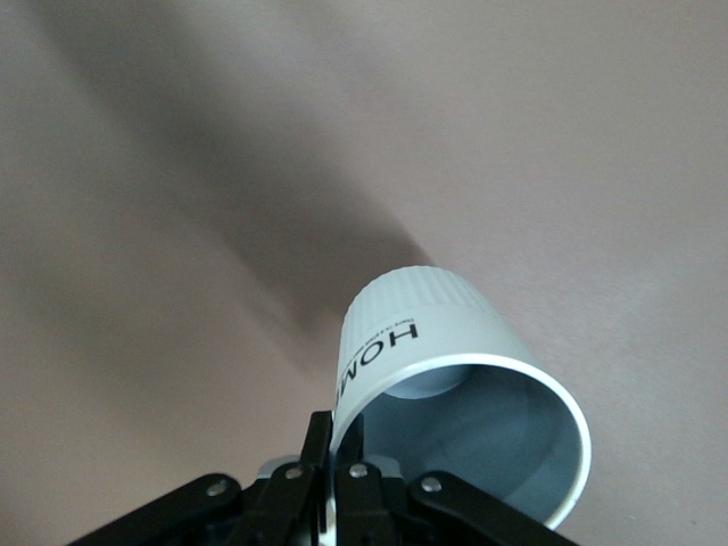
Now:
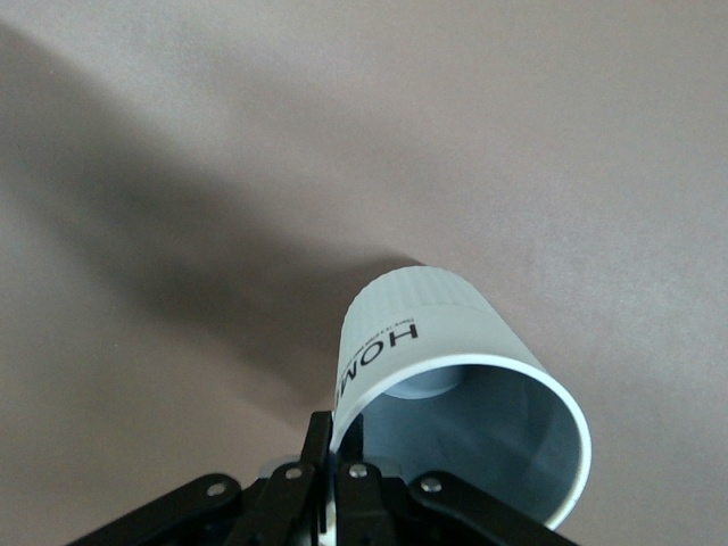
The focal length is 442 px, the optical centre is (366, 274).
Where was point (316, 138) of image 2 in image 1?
[310, 87]
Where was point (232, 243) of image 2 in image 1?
[211, 149]
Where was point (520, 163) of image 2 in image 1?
[464, 170]
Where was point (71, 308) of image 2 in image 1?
[58, 153]
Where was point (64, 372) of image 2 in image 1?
[35, 204]
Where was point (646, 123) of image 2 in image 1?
[574, 176]
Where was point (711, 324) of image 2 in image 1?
[563, 354]
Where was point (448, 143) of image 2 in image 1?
[413, 133]
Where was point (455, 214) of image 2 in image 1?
[398, 192]
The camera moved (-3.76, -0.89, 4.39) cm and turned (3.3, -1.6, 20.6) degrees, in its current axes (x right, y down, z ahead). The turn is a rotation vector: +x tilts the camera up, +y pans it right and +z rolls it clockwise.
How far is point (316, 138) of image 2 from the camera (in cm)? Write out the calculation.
Match in image 1: (310, 87)
Lens distortion: small
Corrected for the turn = (310, 87) rotated by (-3.3, 1.6, -20.6) degrees = (267, 145)
Parallax in x = 267 - 316 = -49 px
Pixels from centre = 267 - 366 = -99 px
Depth = (focal length * move right - pixels from centre * move ahead) / parallax = (442 * (-3.76) - (-99) * 4.39) / (-49) = (-1661.92 - (-434.61)) / (-49) = -1227.31 / (-49) = 25.0 cm
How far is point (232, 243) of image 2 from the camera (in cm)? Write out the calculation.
Match in image 1: (211, 149)
Lens distortion: small
Corrected for the turn = (211, 149) rotated by (-3.3, 1.6, -20.6) degrees = (197, 235)
Parallax in x = 197 - 232 = -35 px
Pixels from centre = 197 - 366 = -169 px
Depth = (focal length * move right - pixels from centre * move ahead) / parallax = (442 * (-3.76) - (-169) * 4.39) / (-35) = (-1661.92 - (-741.91)) / (-35) = -920.01 / (-35) = 26.3 cm
